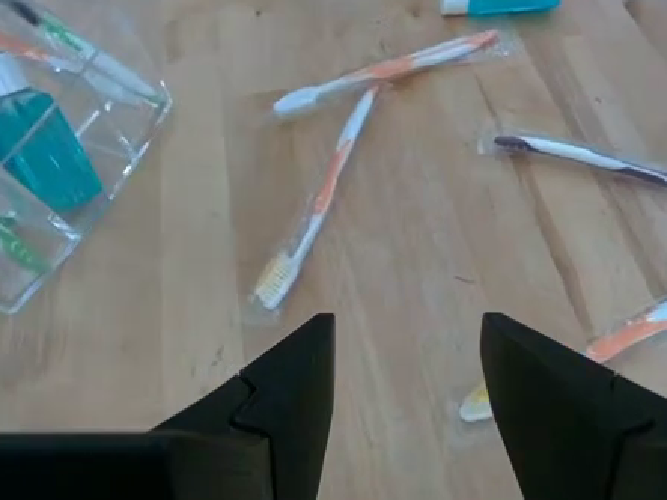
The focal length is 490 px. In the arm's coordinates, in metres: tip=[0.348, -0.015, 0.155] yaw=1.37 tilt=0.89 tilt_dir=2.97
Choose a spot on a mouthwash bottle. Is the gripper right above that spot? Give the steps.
Mouthwash bottle: at (26, 142)
Where the gripper would land: (395, 445)
Offset right in the image: about -0.201 m
Offset up in the image: about 0.151 m
Image right, in the arm's axes = (cos(yaw), sin(yaw)) = (cos(1.37), sin(1.37)) = (0.199, 0.980)
Image up, in the arm's axes = (-sin(yaw), cos(yaw)) = (-0.980, 0.199)
Move = offset right * image right + offset up * image up = -0.201 * (0.199, 0.980) + 0.151 * (-0.980, 0.199) = (-0.188, -0.167) m
New position = tip + move = (0.348, -0.015) + (-0.188, -0.167) = (0.160, -0.182) m
Length of the move = sqrt((-0.188)^2 + (-0.167)^2) = 0.251 m
Lined up (within 0.02 m)? 0.251 >= 0.02, so no
